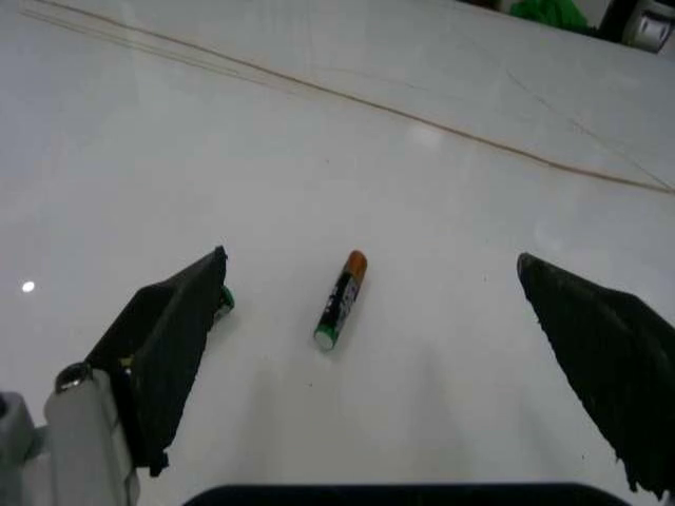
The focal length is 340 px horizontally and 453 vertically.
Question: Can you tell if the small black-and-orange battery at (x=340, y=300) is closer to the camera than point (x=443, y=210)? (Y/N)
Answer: Y.

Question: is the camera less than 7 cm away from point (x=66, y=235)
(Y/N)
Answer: N.

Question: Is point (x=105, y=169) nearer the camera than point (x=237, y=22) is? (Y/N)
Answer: Y.

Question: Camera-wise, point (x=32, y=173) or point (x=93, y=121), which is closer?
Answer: point (x=32, y=173)

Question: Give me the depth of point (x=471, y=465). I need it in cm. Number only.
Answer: 11.3

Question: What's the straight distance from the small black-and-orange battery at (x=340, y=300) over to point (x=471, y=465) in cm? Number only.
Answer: 6.4

